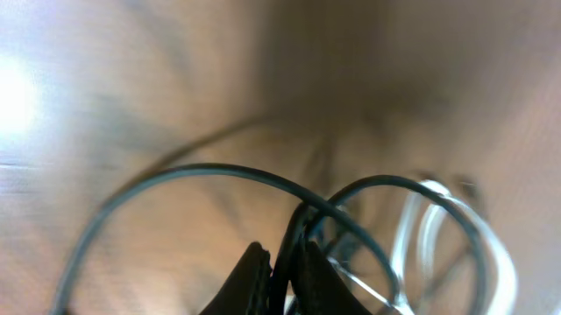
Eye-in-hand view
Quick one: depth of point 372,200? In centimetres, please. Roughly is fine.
18 centimetres
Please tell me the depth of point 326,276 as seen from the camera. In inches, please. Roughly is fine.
3 inches
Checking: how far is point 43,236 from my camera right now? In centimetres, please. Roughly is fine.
12 centimetres
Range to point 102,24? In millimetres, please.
94 millimetres
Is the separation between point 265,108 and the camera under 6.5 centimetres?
No
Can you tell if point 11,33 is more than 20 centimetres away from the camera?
No
